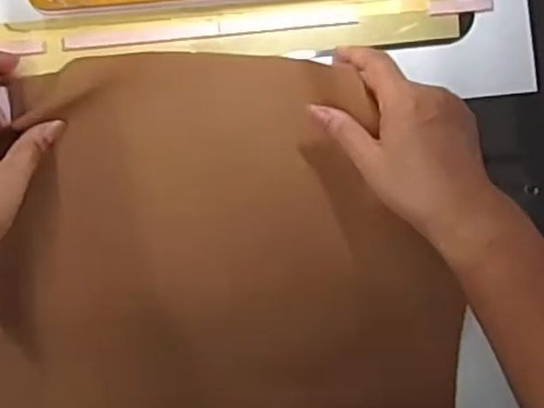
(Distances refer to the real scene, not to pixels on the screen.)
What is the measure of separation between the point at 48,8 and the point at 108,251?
17.2cm

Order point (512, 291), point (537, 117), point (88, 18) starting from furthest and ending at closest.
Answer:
point (537, 117) → point (88, 18) → point (512, 291)

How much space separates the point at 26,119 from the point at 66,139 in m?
0.029

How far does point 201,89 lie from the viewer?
47.7 centimetres

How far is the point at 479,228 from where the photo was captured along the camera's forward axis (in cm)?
40.7

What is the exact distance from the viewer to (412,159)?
16.35 inches

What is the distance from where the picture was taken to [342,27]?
483mm

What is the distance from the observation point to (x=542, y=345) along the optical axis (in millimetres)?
397

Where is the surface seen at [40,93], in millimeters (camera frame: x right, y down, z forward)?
(-160, -77, 463)

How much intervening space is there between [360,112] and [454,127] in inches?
2.63

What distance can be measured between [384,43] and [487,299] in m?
0.194

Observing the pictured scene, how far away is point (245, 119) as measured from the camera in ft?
1.573

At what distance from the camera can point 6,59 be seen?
438 millimetres

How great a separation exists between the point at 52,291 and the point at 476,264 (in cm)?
28.3

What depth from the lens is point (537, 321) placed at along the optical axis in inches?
15.64

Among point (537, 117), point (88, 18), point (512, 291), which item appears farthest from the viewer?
point (537, 117)

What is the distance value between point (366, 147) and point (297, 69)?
0.078 m

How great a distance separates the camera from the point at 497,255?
1.329ft

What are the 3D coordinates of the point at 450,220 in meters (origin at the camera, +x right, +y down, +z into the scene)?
(0.107, 0.009, 0.411)

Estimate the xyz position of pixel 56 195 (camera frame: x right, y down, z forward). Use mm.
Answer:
(-151, -7, 475)

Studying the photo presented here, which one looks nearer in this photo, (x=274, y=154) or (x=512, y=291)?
(x=512, y=291)

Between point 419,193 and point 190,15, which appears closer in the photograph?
point 419,193
